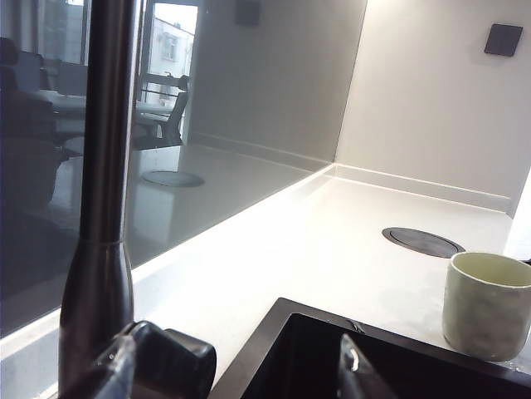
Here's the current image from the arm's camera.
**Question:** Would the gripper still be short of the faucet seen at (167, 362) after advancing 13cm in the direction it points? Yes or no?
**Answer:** no

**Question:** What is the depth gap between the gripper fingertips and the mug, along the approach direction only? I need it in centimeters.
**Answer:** 23.7cm

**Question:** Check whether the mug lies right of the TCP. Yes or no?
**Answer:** yes

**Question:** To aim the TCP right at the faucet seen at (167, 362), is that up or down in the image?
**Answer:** down

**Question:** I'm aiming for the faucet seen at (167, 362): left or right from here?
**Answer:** left

